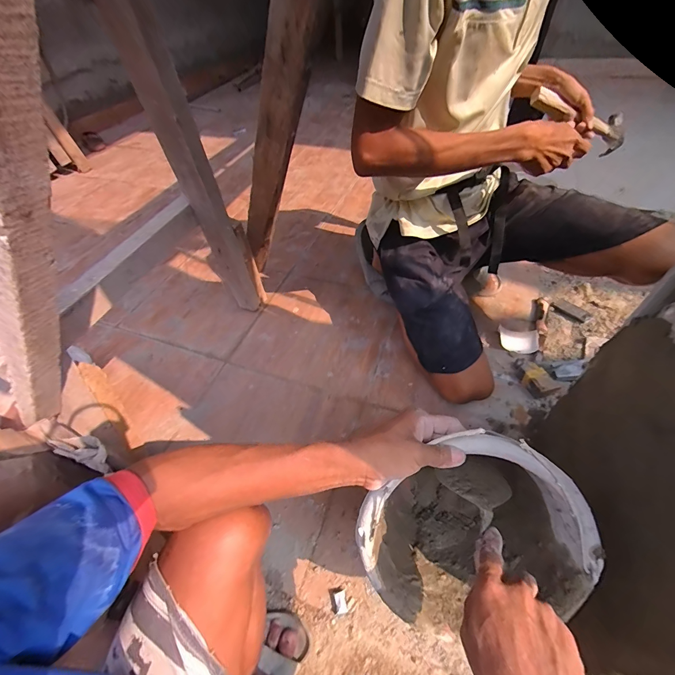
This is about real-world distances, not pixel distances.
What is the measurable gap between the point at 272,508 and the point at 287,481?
37.2 centimetres

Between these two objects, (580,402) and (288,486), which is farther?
(580,402)

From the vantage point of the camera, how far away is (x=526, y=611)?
270mm

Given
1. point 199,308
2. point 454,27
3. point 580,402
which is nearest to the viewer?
point 454,27

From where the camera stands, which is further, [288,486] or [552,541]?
[552,541]

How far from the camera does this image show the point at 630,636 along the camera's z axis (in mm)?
345

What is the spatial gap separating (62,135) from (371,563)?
6.236ft

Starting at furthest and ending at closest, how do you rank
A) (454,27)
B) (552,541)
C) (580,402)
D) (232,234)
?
(232,234) > (580,402) > (454,27) > (552,541)

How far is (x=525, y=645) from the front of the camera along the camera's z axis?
25.1 centimetres

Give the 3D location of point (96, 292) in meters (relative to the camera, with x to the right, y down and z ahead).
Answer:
(-0.383, -0.071, 0.521)

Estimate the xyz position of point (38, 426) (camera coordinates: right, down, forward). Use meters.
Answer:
(-0.372, 0.111, 0.408)

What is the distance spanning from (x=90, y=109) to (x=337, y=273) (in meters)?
1.792

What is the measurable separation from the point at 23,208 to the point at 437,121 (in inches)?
23.90

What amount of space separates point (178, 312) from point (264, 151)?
61.1 cm

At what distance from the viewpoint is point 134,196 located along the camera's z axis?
1382 millimetres

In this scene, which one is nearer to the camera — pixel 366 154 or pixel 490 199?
pixel 366 154

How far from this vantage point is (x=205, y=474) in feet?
1.069

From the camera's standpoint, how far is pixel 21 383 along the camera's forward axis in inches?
14.26

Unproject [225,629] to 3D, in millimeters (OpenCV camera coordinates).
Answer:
(-111, 290, 325)

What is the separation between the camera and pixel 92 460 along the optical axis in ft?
1.269

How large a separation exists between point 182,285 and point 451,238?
32.56 inches

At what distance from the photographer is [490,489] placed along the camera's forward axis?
388 millimetres

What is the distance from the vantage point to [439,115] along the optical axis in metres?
0.571
